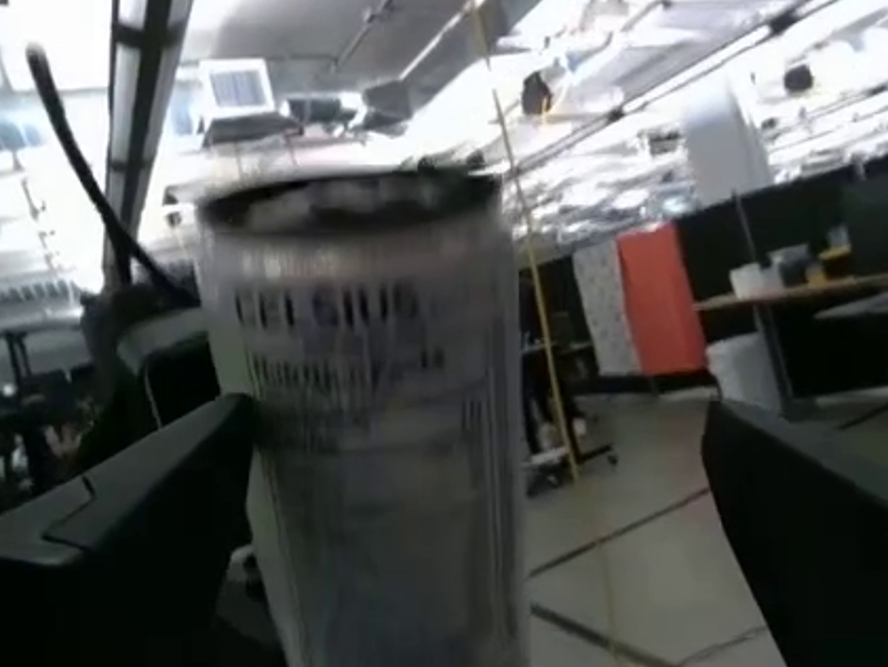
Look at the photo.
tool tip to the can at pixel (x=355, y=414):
27 millimeters.
